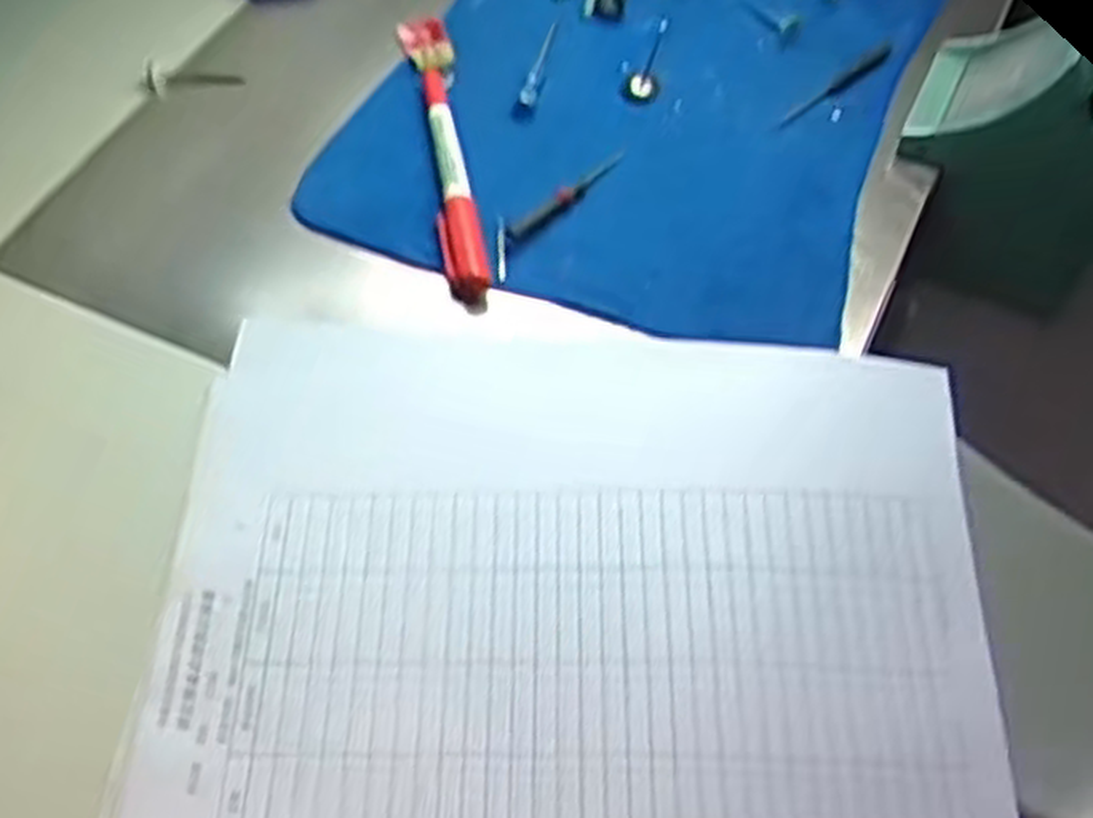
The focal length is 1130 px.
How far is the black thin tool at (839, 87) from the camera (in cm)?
55.2
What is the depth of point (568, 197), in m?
0.506
